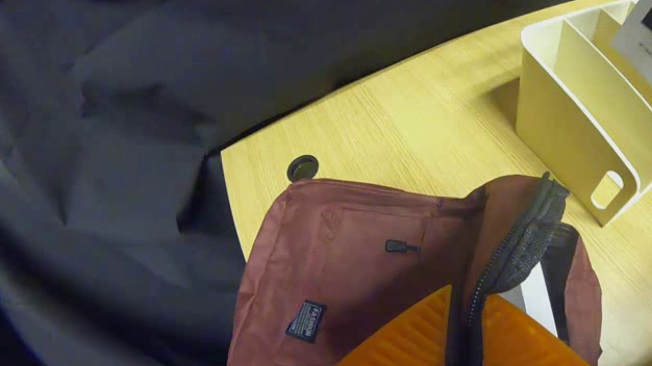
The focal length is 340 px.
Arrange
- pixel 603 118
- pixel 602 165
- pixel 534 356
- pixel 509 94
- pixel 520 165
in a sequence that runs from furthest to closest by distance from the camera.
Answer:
pixel 509 94, pixel 520 165, pixel 603 118, pixel 602 165, pixel 534 356

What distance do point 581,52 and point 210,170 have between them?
662 millimetres

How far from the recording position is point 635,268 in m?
0.28

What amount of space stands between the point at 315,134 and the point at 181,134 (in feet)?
0.81

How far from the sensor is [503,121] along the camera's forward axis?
1.552ft

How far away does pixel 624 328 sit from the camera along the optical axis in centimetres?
25.0

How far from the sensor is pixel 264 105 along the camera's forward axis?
0.58 meters

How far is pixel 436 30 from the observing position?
540 millimetres

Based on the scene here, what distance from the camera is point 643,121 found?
253 millimetres

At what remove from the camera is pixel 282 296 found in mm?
351

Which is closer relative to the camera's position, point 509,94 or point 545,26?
point 545,26

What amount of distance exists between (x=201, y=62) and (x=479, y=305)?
1.602ft

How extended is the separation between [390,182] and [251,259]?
241 millimetres

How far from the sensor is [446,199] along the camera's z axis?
0.35 m

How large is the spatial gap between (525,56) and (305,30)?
1.041 ft

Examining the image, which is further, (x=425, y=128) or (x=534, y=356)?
(x=425, y=128)

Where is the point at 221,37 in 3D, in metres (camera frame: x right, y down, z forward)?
(-0.168, -0.219, 0.422)

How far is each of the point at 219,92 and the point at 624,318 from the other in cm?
69.0

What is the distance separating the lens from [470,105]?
20.09 inches

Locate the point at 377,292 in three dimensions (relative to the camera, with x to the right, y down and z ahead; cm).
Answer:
(4.6, 13.1, 33.2)

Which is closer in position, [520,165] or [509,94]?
[520,165]

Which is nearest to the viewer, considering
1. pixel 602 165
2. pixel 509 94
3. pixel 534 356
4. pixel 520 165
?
pixel 534 356

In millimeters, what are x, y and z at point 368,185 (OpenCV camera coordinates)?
(48, 3, 378)
